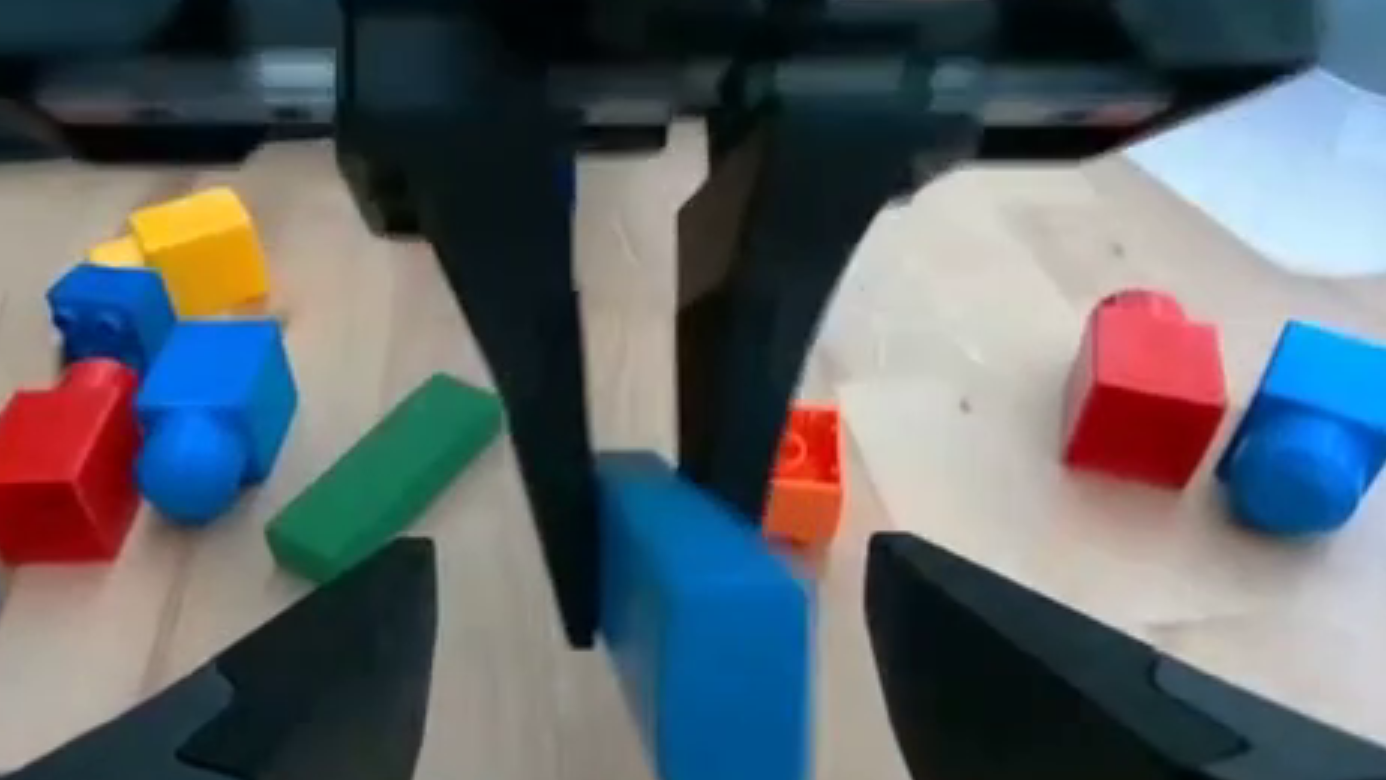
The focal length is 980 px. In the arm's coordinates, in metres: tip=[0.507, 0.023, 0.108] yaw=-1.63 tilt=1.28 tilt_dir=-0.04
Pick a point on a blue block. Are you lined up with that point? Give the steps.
Blue block: at (703, 595)
Spot straight below the gripper: (651, 569)
Error right in the image ≈ 0.004 m
Error up in the image ≈ -0.011 m
Image right, in the arm's axes = (cos(yaw), sin(yaw)) = (cos(-1.63), sin(-1.63)) = (-0.059, -0.998)
Image up, in the arm's axes = (-sin(yaw), cos(yaw)) = (0.998, -0.059)
Move = error right · image right + error up · image up = 0.004 · (-0.059, -0.998) + (-0.011) · (0.998, -0.059) = (-0.011, -0.003) m
Target = tip + move = (0.507, 0.023) + (-0.011, -0.003) = (0.496, 0.020) m
Distance to move = √((-0.011)² + (-0.003)²) = 0.011 m
Lined up (within 0.02 m)? 0.011 < 0.02, so yes
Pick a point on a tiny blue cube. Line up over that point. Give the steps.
Tiny blue cube: at (1327, 415)
Spot straight below the gripper: (651, 569)
Error right in the image ≈ 0.175 m
Error up in the image ≈ 0.114 m
Image right, in the arm's axes = (cos(yaw), sin(yaw)) = (cos(-1.63), sin(-1.63)) = (-0.059, -0.998)
Image up, in the arm's axes = (-sin(yaw), cos(yaw)) = (0.998, -0.059)
Move = error right · image right + error up · image up = 0.175 · (-0.059, -0.998) + 0.114 · (0.998, -0.059) = (0.103, -0.181) m
Target = tip + move = (0.507, 0.023) + (0.103, -0.181) = (0.610, -0.158) m
Distance to move = √(0.103² + (-0.181)²) = 0.208 m
Already lined up (within 0.02 m)? 0.208 ≥ 0.02, so no
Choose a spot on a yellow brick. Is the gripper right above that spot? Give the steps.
Yellow brick: at (196, 232)
Spot straight below the gripper: (651, 569)
Error right in the image ≈ -0.142 m
Error up in the image ≈ 0.229 m
Image right, in the arm's axes = (cos(yaw), sin(yaw)) = (cos(-1.63), sin(-1.63)) = (-0.059, -0.998)
Image up, in the arm's axes = (-sin(yaw), cos(yaw)) = (0.998, -0.059)
Move = error right · image right + error up · image up = -0.142 · (-0.059, -0.998) + 0.229 · (0.998, -0.059) = (0.237, 0.128) m
Target = tip + move = (0.507, 0.023) + (0.237, 0.128) = (0.744, 0.151) m
Distance to move = √(0.237² + 0.128²) = 0.269 m
Lined up (within 0.02 m)? 0.269 ≥ 0.02, so no
